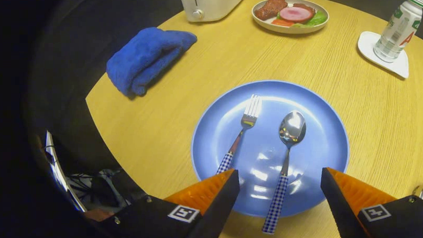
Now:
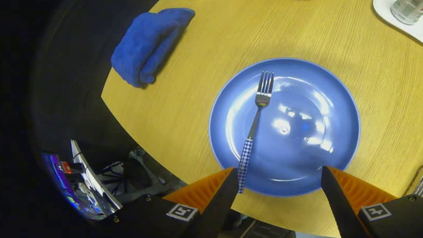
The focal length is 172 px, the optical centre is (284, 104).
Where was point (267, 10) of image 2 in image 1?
[264, 45]
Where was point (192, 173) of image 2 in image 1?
[166, 190]
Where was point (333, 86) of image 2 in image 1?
[321, 109]
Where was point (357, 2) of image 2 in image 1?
[344, 44]
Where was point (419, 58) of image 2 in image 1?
[400, 91]
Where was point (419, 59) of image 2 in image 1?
[401, 91]
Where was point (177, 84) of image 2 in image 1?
[167, 100]
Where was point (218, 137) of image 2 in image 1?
[200, 154]
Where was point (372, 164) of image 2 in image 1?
hidden
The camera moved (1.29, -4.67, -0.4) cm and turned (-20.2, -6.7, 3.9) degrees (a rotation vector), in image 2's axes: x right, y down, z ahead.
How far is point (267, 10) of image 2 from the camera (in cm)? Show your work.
In image 1: (264, 45)
Lens distortion: too large to triangulate
Estimated depth ≈ 28.3 cm
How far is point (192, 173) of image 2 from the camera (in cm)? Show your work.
In image 1: (166, 190)
Lens distortion: too large to triangulate
Estimated depth ≈ 24.4 cm
